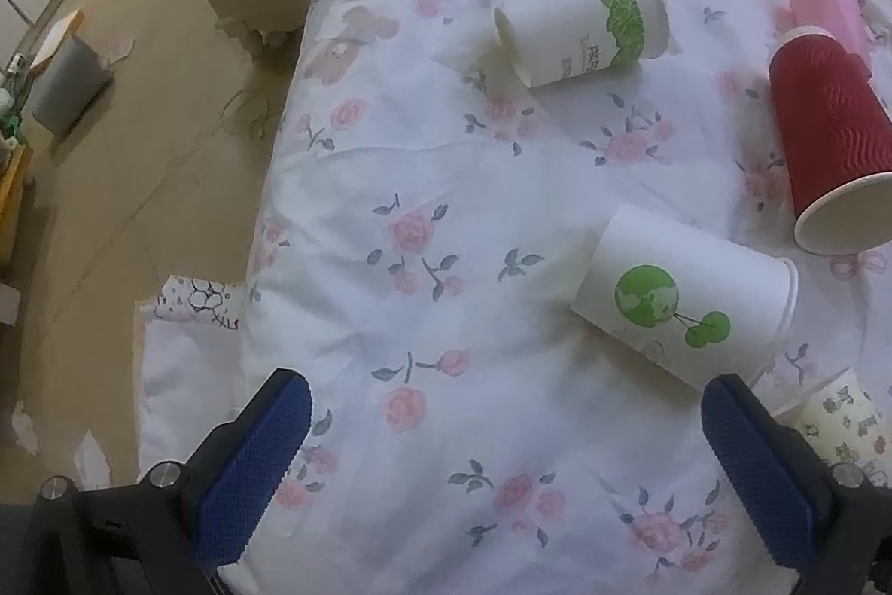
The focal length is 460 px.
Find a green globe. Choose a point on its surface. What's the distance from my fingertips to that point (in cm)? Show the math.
Where the fingertips would meet: at (504, 363), depth ≈ 13.1 cm
Green globe: at (645, 296), depth ≈ 17.0 cm
Forward = object depth - fingertip depth = 17.0 - 13.1 = 3.9 cm
Right of the fingertips ≈ 5.4 cm
Down from the fingertips ≈ -1.5 cm
Distance = √(forward² + right² + down²) = √(3.9² + 5.4² + (-1.5)²) = 6.8 cm
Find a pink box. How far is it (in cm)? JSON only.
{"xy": [826, 1], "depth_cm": 25.8}
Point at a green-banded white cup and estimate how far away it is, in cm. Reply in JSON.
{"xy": [581, 23], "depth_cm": 22.1}
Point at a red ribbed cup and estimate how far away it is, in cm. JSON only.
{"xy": [840, 144], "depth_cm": 18.8}
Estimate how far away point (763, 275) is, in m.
0.161
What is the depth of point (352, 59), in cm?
24.9
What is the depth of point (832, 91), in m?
0.202
